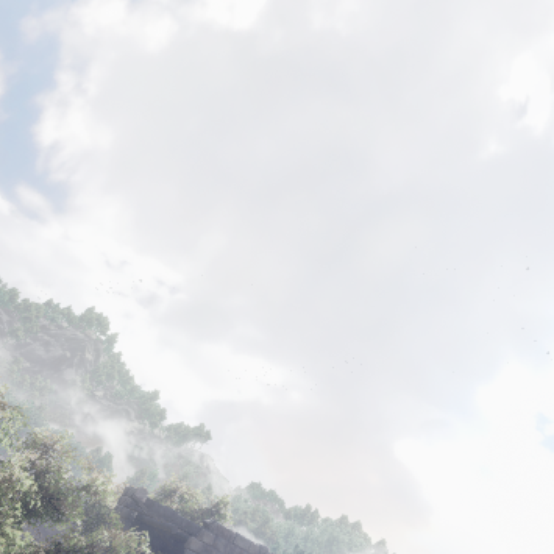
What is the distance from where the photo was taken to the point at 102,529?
13.6 metres

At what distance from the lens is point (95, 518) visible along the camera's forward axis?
94.8 ft

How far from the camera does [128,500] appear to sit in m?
26.2

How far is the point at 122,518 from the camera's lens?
1000 inches
